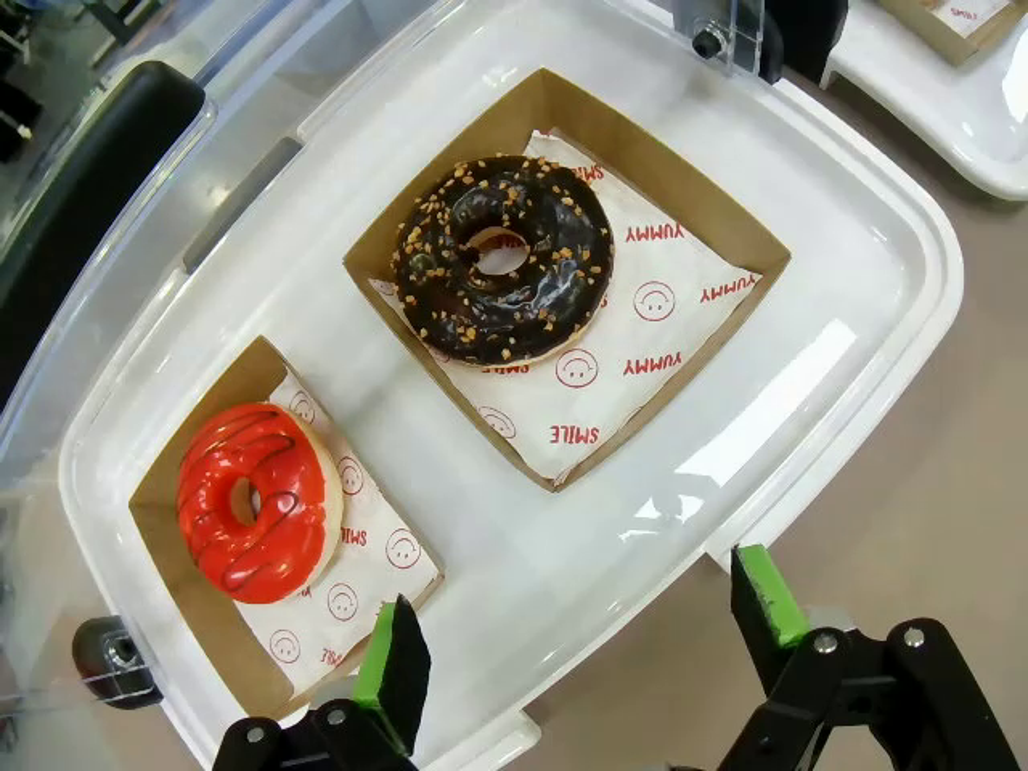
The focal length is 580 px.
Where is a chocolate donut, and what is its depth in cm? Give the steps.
Position in the image: (479, 317)
Opposite edges: (396, 277), (613, 241)
Size in the image = sqrt((613 - 396)**2 + (277 - 241)**2) = 220 px
Actual size ~ 9.0 cm
Depth = focal length * actual size / size in the image = 580 * 9.0 / 220 = 23.7 cm
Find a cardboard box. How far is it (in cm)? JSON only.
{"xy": [543, 103], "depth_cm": 24.8}
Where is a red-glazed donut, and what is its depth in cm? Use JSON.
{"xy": [265, 561], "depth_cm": 23.5}
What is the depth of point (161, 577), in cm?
24.5
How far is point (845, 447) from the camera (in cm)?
19.7
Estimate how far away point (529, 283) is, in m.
0.223
